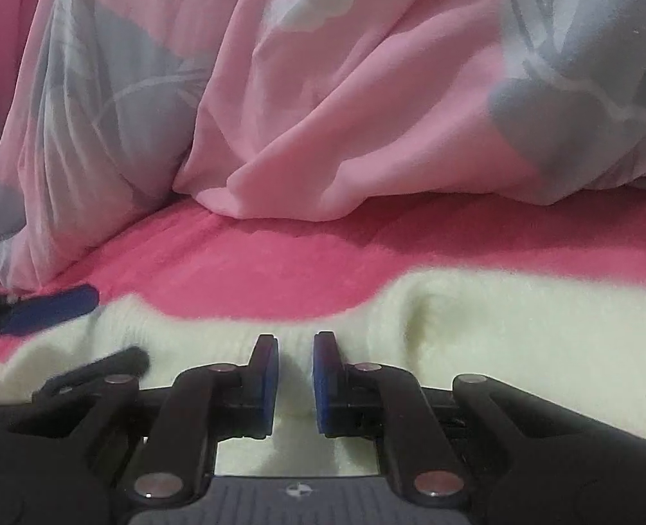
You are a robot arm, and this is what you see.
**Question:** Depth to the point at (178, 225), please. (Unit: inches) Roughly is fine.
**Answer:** 12 in

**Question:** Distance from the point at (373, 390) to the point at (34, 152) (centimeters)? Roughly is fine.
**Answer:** 29 cm

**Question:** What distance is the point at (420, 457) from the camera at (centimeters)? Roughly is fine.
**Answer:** 7 cm

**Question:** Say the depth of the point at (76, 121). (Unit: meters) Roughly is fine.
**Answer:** 0.26 m

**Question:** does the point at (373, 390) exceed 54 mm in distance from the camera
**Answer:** yes

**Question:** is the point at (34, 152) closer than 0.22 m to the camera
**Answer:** no

